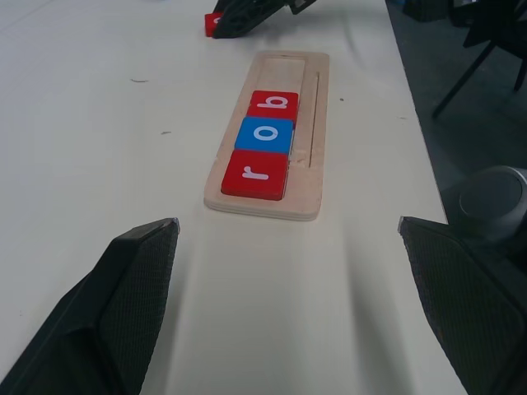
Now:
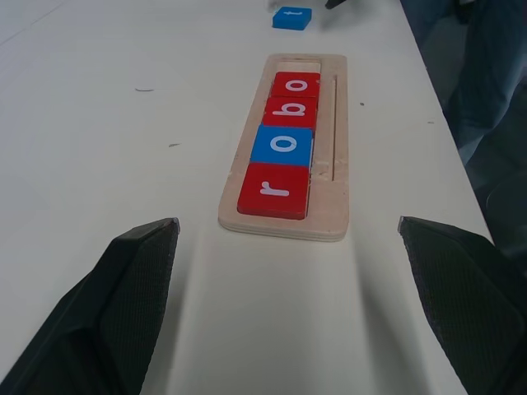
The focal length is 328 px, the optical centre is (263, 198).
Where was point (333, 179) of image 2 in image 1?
[310, 166]
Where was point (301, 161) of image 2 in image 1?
[281, 149]
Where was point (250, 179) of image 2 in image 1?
[234, 164]
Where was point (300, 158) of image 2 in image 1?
[280, 146]
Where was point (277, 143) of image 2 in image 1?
[260, 132]
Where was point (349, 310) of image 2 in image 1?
[317, 279]
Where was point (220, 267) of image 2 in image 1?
[203, 242]
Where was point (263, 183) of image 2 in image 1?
[246, 168]
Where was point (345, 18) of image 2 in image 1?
[331, 18]
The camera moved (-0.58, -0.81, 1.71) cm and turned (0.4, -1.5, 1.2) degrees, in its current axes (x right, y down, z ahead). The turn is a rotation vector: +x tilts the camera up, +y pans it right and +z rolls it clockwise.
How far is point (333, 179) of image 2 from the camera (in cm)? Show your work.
Match in image 1: (310, 166)
Lens distortion: small
Without the rotation = (310, 166) rotated by (-0.4, 1.5, -1.2) degrees = (318, 167)
Disparity in x = 318 - 333 = -15 px
Pixels from centre = 318 - 263 = 55 px
Depth = (focal length · move right - pixels from centre · move ahead) / disparity = (328 · (-0.58) - 55 · 1.71) / (-15) = (-190.24 - 94.05) / (-15) = -284.29 / (-15) = 19.0 cm
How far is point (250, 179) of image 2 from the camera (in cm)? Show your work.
Match in image 1: (234, 164)
Lens distortion: small
Without the rotation = (234, 164) rotated by (-0.4, 1.5, -1.2) degrees = (242, 167)
Disparity in y = 167 - 179 = -12 px
Pixels from centre = 167 - 198 = -31 px
Depth = (focal length · move down - pixels from centre · move ahead) / disparity = (328 · (-0.81) - (-31) · 1.71) / (-12) = (-265.68 - (-53.01)) / (-12) = -212.67 / (-12) = 17.7 cm
